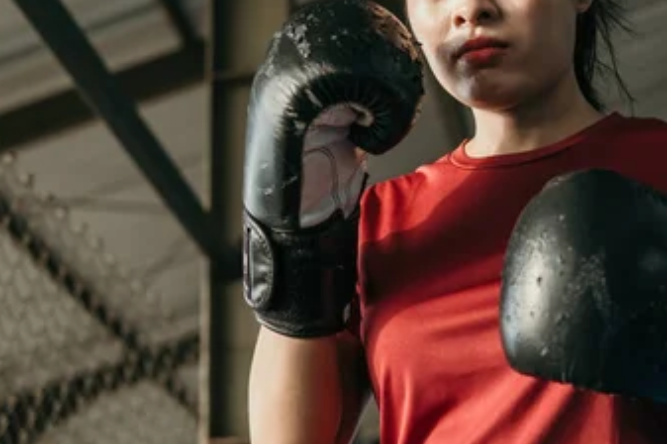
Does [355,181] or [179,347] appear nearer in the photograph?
[355,181]

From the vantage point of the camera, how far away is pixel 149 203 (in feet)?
22.6

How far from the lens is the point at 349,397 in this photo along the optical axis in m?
1.37

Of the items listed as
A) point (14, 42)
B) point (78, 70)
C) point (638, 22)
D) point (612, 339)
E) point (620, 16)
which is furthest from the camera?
point (638, 22)

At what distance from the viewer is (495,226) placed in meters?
1.28

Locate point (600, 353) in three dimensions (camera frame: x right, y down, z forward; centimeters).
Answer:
(20, 10, 105)

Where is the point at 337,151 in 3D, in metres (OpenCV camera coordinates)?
(0.00, -0.07, 1.33)

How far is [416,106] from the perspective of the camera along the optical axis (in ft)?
4.33

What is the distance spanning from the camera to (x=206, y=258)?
355cm

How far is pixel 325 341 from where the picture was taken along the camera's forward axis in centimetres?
133

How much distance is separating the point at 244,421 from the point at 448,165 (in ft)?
6.79

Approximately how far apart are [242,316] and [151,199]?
3.49 m

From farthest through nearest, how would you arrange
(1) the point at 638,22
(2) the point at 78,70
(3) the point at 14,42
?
(1) the point at 638,22 → (3) the point at 14,42 → (2) the point at 78,70

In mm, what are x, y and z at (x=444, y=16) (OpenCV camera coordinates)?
(99, -183, 1266)

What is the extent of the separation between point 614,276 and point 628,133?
0.29 meters

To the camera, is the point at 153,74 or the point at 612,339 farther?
the point at 153,74

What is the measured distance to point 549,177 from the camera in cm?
129

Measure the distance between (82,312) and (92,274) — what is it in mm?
234

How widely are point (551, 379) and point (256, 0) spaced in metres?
2.71

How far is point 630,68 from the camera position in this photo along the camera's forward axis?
7.24m

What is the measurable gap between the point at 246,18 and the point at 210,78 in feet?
0.58

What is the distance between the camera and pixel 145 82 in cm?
605
